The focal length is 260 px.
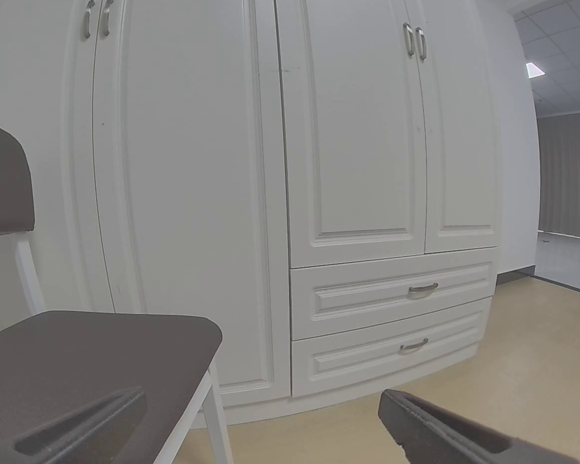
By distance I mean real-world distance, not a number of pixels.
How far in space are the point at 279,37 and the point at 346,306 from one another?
2.150 feet

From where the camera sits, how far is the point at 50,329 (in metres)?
0.264

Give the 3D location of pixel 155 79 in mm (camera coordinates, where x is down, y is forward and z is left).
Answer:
(-322, 455, 265)

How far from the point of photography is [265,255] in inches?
21.96

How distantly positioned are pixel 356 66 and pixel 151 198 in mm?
564

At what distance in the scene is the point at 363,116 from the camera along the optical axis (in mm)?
596

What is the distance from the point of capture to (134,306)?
1.581 ft

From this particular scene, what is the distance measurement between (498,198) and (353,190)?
60.2cm

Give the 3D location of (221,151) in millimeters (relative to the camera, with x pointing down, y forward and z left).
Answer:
(-167, 510, 137)

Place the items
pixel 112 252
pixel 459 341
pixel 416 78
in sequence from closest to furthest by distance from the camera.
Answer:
pixel 112 252 → pixel 416 78 → pixel 459 341

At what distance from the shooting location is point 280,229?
1.840 ft

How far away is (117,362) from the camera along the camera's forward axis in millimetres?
215

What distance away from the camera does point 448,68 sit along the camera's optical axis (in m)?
0.668

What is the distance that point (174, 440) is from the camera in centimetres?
18.8

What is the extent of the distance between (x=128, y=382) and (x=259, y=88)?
564 mm

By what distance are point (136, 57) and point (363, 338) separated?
34.11 inches

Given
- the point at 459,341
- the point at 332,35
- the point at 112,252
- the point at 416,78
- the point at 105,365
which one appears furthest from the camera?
the point at 459,341

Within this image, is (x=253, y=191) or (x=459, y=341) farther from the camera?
(x=459, y=341)

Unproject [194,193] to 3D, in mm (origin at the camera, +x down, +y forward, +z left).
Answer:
(-82, 501, 192)

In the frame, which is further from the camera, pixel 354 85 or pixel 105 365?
pixel 354 85

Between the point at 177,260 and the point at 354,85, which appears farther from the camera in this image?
the point at 354,85

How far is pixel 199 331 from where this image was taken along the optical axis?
0.308 meters

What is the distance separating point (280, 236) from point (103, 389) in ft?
1.443
